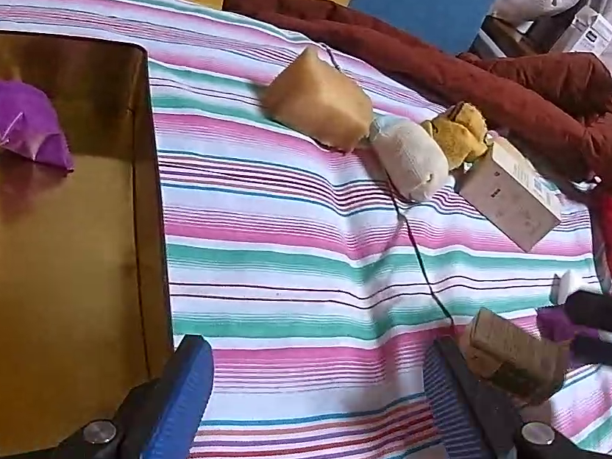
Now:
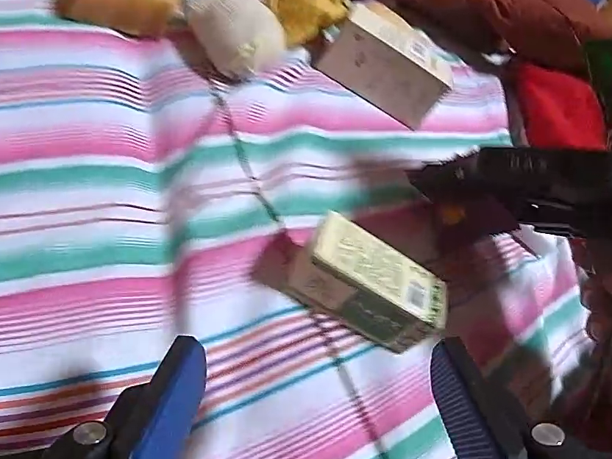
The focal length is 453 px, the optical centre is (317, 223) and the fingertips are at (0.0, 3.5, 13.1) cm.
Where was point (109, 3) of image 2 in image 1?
[315, 117]
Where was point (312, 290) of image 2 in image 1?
[473, 364]
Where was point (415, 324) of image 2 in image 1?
[543, 386]
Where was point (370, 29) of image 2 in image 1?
[505, 167]
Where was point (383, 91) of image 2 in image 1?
[509, 219]
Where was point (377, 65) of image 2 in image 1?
[508, 198]
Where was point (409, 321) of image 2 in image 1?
[540, 383]
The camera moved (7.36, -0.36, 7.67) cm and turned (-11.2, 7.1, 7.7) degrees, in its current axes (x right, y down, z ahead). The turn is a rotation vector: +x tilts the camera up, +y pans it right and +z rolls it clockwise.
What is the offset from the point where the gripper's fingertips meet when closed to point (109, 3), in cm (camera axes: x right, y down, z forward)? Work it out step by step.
Same point in image 1: (315, 117)
Lens distortion: too large to triangulate
Estimated depth: about 24.0 cm
Right of the camera: about -13.2 cm
Down from the camera: about -13.9 cm
From the fingertips = (right, down, depth) - fingertips = (-13.2, -13.9, 24.0) - (0.0, 3.5, 13.1) = (-13.2, -17.4, 10.9) cm
Between the fingers? no
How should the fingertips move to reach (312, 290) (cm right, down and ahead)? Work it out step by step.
Same point in image 1: (473, 364)
Lens distortion: too large to triangulate
Estimated depth: about 19.9 cm
Right of the camera = (x - centre x) * depth / focal length = (312 - 317) * 19.9 / 453 = -0.2 cm
Down from the camera = (y - centre y) * depth / focal length = (290 - 223) * 19.9 / 453 = 2.9 cm
From the fingertips = (right, down, depth) - fingertips = (-0.2, 2.9, 19.9) - (0.0, 3.5, 13.1) = (-0.2, -0.6, 6.8) cm
Between the fingers? no
